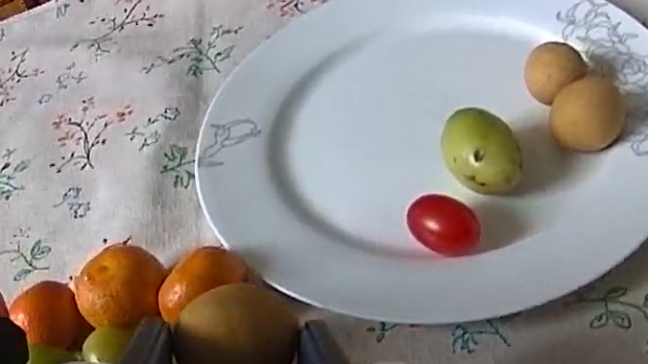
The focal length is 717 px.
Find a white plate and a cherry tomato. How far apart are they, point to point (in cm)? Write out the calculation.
White plate: at (337, 117), depth ≈ 31.0 cm
Cherry tomato: at (444, 224), depth ≈ 23.1 cm
Offset across the image ≈ 4.8 cm
Depth offset = 31.0 - 23.1 = 7.9 cm
Straight-line distance = sqrt(offset across the image^2 + depth offset^2) = sqrt(4.8^2 + 7.9^2) = 9.2 cm
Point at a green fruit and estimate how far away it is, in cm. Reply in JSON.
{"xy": [480, 148], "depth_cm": 23.9}
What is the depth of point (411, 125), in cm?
29.2
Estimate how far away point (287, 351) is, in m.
0.137
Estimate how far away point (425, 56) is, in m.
0.322
